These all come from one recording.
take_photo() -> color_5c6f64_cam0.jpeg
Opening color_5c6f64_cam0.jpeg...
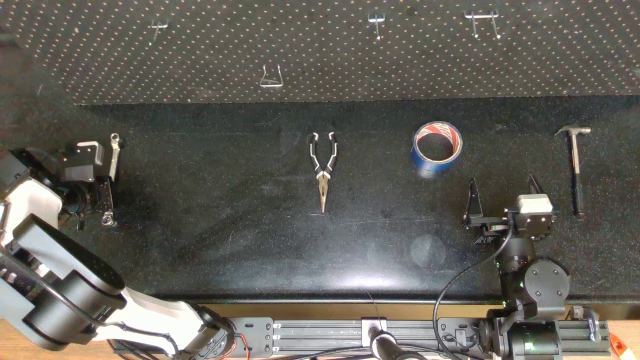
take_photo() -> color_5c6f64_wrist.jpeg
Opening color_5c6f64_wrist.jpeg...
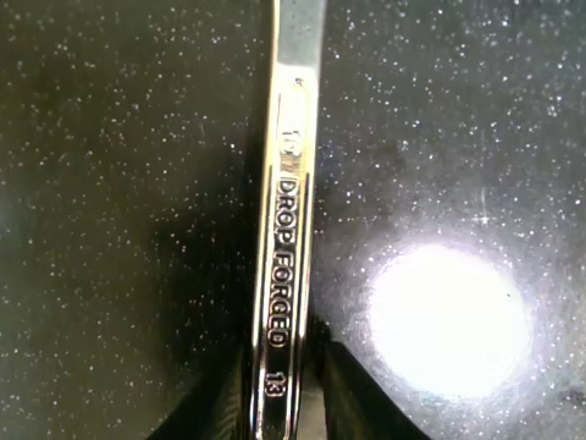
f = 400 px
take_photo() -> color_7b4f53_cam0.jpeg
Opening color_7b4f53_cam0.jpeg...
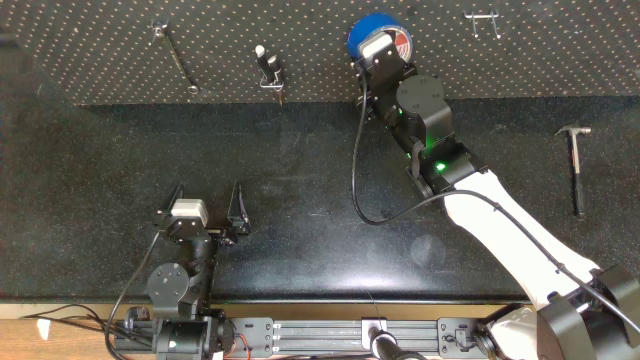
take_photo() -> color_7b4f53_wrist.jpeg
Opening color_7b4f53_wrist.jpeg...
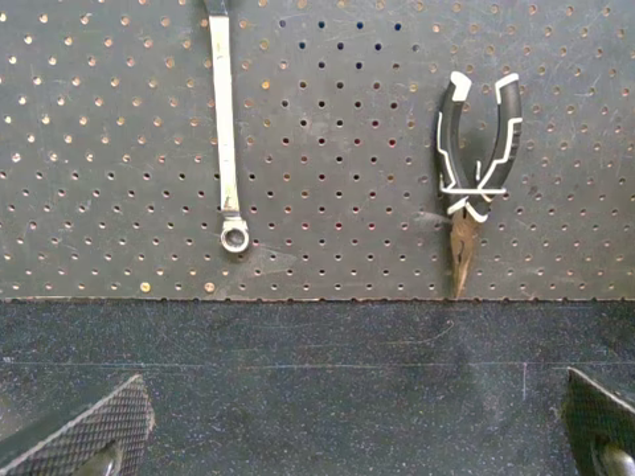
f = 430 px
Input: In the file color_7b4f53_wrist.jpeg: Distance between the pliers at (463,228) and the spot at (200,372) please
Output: ~8.5 inches
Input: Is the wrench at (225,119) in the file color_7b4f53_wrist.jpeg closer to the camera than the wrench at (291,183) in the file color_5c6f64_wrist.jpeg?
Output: no
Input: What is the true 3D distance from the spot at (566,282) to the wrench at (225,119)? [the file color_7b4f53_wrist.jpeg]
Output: ~11.8 inches
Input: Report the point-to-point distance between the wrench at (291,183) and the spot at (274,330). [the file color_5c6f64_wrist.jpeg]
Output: ~1.4 inches
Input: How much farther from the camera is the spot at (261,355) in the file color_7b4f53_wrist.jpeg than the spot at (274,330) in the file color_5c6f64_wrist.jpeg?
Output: 8.5 inches
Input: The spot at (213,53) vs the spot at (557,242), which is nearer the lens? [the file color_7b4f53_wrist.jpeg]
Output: the spot at (213,53)
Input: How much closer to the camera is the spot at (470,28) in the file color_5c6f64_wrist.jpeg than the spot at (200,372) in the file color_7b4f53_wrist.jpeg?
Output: 8.0 inches
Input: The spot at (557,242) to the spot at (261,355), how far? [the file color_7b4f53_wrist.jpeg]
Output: ~9.8 inches
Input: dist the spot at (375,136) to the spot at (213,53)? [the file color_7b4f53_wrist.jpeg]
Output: ~4.8 inches
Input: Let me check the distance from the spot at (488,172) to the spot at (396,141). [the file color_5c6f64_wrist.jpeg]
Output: ~0.9 inches
